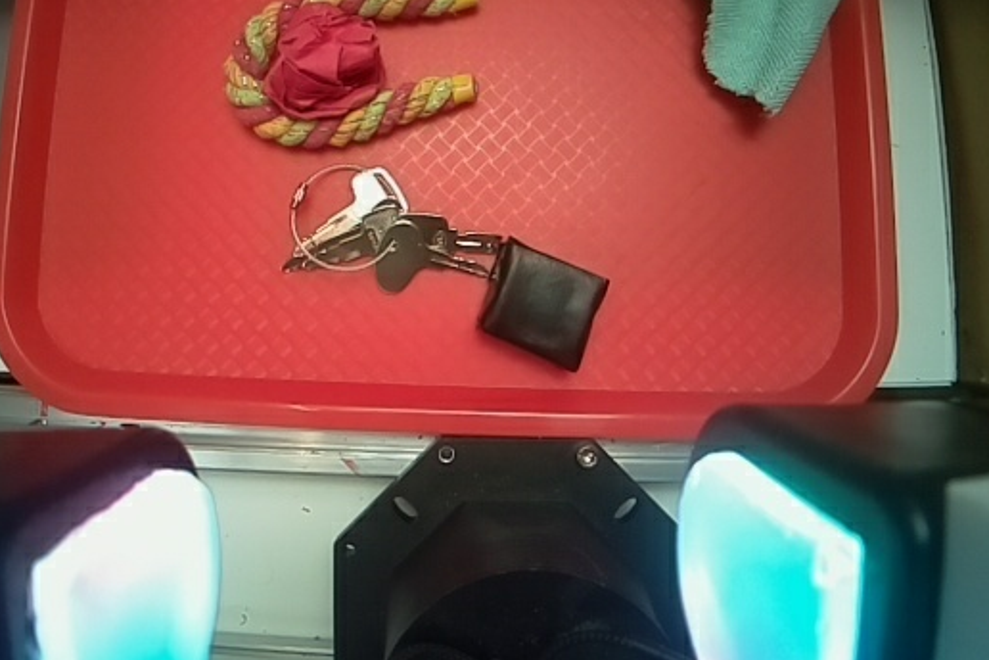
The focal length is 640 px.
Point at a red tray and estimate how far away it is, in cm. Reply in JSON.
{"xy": [129, 346], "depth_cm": 29.0}
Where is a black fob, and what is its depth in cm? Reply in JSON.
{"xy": [543, 302], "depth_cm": 26.8}
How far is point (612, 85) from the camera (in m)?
0.292
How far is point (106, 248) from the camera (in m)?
0.295
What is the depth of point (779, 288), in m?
0.281
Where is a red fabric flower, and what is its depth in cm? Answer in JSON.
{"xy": [322, 58], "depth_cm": 27.8}
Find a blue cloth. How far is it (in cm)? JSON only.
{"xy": [782, 4], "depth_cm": 27.8}
